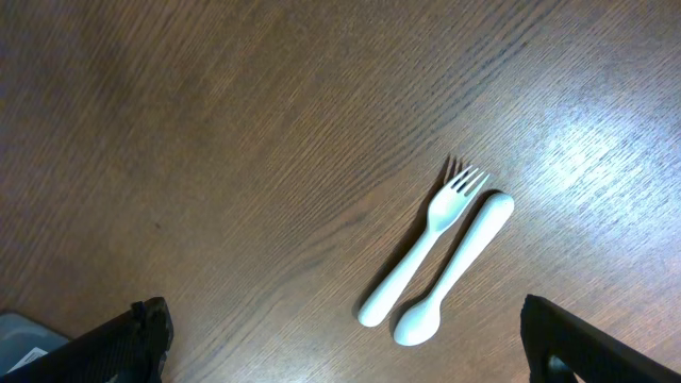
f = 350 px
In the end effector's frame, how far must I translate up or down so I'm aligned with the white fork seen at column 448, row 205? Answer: The TCP, moving up or down in the end effector's frame to center on the white fork seen at column 448, row 205, needs to go 1.8 inches down.
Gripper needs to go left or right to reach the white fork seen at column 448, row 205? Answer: Confirmed: right.
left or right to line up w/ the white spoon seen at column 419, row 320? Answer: It's right for the white spoon seen at column 419, row 320.
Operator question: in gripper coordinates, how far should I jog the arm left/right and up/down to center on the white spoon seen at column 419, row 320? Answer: The gripper should go 2.7 inches right and 5.9 inches down.
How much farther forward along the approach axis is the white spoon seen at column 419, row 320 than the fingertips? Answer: Approx. 5.8 inches.
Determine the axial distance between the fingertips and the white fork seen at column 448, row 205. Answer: About 6.1 inches, forward only.
